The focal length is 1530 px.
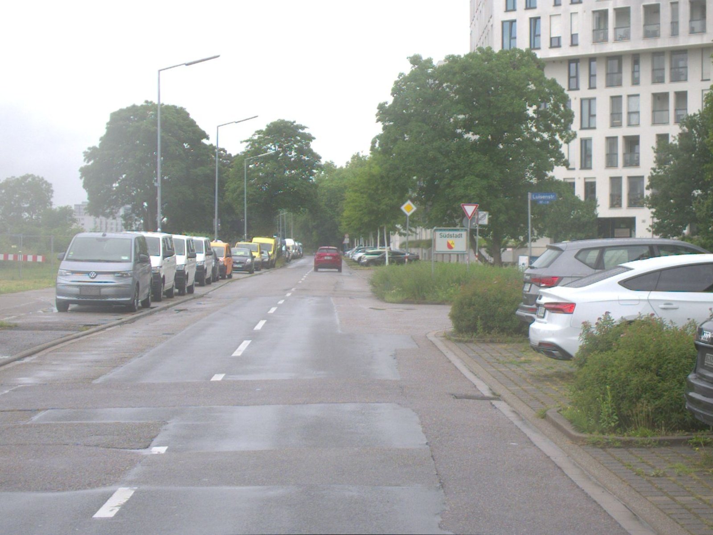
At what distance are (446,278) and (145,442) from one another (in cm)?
3105

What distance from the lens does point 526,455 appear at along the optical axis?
1158 centimetres

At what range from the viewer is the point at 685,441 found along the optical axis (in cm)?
1173

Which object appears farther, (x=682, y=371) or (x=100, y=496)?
(x=682, y=371)

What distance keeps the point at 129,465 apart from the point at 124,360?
9.60 metres

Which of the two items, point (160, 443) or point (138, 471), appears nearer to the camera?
point (138, 471)

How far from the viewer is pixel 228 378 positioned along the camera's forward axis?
665 inches

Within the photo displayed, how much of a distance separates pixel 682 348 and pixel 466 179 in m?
67.5

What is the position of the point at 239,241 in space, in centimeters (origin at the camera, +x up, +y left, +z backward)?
(126, 567, -7418)

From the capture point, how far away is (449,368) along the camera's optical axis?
62.3 feet

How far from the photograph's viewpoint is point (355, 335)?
24895 millimetres

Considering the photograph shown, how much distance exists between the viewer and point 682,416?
1208cm

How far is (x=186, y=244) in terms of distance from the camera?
47175 millimetres

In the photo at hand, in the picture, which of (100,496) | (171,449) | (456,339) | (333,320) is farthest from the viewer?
(333,320)

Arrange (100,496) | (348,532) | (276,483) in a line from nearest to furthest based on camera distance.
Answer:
(348,532) → (100,496) → (276,483)

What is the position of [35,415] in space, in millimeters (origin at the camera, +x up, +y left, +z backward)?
(-1359, 2964, -14078)

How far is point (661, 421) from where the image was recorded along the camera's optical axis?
480 inches

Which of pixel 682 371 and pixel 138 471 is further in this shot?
pixel 682 371

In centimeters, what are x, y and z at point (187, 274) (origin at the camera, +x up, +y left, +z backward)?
(-21, 515, -4647)

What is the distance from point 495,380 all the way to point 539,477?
24.6 feet

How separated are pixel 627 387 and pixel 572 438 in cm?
60

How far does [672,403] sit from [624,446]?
0.61 metres

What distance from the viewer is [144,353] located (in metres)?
21.0
